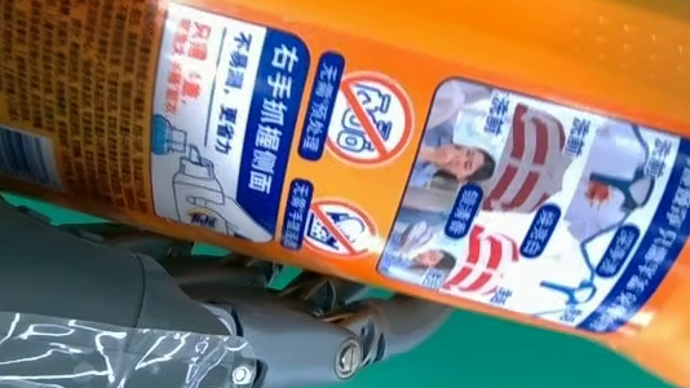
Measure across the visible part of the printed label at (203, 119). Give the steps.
Actual size ≈ 2.7 cm
Edge pixels: (153, 109), (293, 138)
Size in pixels = sqrt((293 - 153)^2 + (138 - 109)^2) = 143 px
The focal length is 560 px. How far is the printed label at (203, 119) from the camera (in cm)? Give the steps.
Depth = focal length * actual size / size in pixels = 560 * 2.7 / 143 = 10.6 cm
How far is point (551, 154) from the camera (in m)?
0.10
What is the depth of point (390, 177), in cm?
10.3
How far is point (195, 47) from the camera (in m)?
0.10
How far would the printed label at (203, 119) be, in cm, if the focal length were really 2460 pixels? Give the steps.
Depth = focal length * actual size / size in pixels = 2460 * 2.7 / 143 = 46.4 cm
